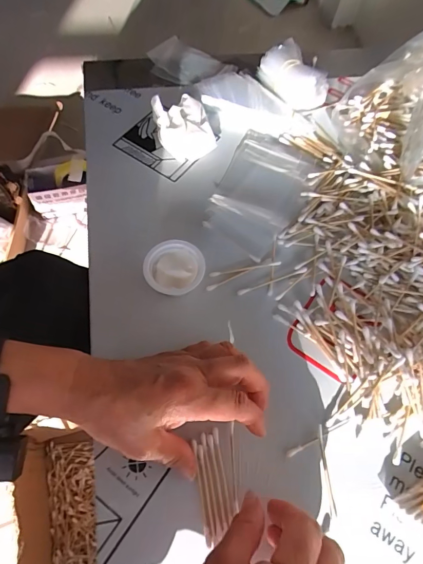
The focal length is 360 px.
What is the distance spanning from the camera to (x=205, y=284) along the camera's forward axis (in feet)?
1.145

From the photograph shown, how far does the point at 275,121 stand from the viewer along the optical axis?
43.9 cm

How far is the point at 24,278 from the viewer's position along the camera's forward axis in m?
0.343

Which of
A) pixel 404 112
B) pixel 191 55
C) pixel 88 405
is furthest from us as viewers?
pixel 191 55

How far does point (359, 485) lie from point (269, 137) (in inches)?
14.54

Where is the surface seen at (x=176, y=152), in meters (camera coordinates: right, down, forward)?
(-0.041, -0.149, 0.417)

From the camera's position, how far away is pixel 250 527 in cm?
23.5

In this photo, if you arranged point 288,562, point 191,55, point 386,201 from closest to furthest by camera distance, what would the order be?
point 288,562
point 386,201
point 191,55

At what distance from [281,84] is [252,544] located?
460 mm

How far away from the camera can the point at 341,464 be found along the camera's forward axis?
0.290 metres

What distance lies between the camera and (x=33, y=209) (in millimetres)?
874

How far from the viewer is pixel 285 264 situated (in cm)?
36.3

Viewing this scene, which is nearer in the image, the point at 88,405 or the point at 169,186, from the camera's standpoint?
the point at 88,405

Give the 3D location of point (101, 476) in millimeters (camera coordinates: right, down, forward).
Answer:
(-85, 151, 279)

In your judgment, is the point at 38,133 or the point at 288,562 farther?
the point at 38,133

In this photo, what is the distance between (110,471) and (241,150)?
349mm

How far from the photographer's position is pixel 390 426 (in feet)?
0.989

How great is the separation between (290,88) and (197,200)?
187 millimetres

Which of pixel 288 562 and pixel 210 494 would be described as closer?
pixel 288 562

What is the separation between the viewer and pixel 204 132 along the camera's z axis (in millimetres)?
406

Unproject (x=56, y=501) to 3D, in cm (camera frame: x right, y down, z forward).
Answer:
(-27.1, 38.4, 63.0)

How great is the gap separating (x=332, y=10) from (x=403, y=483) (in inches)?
60.85

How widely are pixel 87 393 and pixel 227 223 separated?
8.45 inches
